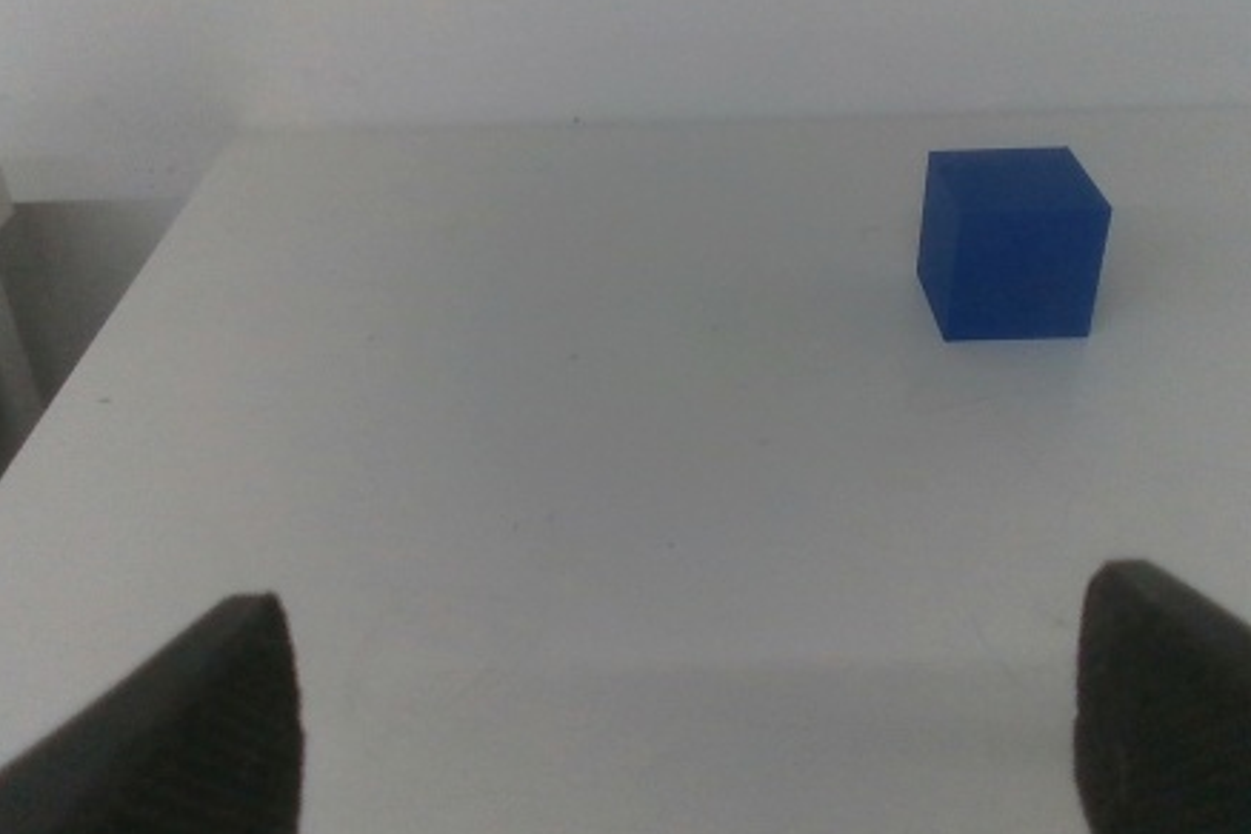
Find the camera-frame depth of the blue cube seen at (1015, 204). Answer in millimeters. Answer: 435 millimeters
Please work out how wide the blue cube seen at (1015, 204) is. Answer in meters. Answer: 0.065 meters
